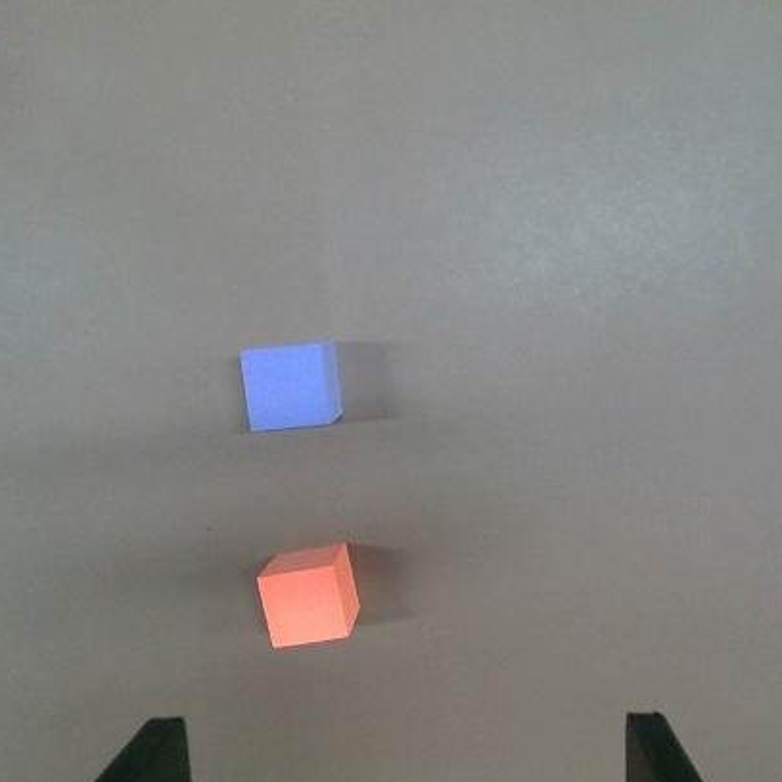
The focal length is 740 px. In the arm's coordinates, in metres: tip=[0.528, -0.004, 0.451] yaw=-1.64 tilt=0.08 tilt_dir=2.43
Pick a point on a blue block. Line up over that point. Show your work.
Blue block: at (292, 388)
Going straight down, the gripper lands at: (465, 430)
Error right in the picture ≈ -0.123 m
Error up in the picture ≈ 0.042 m
Picture right, in the arm's axes = (cos(yaw), sin(yaw)) = (cos(-1.64), sin(-1.64)) = (-0.069, -0.998)
Picture up, in the arm's axes = (-sin(yaw), cos(yaw)) = (0.998, -0.069)
Move = error right × picture right + error up × picture up = -0.123 × (-0.069, -0.998) + 0.042 × (0.998, -0.069) = (0.050, 0.120) m
Target = tip + move = (0.528, -0.004) + (0.050, 0.120) = (0.578, 0.116) m
Distance to move = √(0.050² + 0.120²) = 0.130 m
Lined up to begin with (within 0.02 m)? 0.130 ≥ 0.02, so no
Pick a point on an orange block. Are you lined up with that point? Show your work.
Orange block: at (309, 593)
Going straight down, the gripper lands at: (465, 430)
Error right in the picture ≈ -0.120 m
Error up in the picture ≈ -0.119 m
Picture right, in the arm's axes = (cos(yaw), sin(yaw)) = (cos(-1.64), sin(-1.64)) = (-0.069, -0.998)
Picture up, in the arm's axes = (-sin(yaw), cos(yaw)) = (0.998, -0.069)
Move = error right × picture right + error up × picture up = -0.120 × (-0.069, -0.998) + (-0.119) × (0.998, -0.069) = (-0.110, 0.128) m
Target = tip + move = (0.528, -0.004) + (-0.110, 0.128) = (0.418, 0.124) m
Distance to move = √((-0.110)² + 0.128²) = 0.169 m
Lined up (within 0.02 m)? 0.169 ≥ 0.02, so no
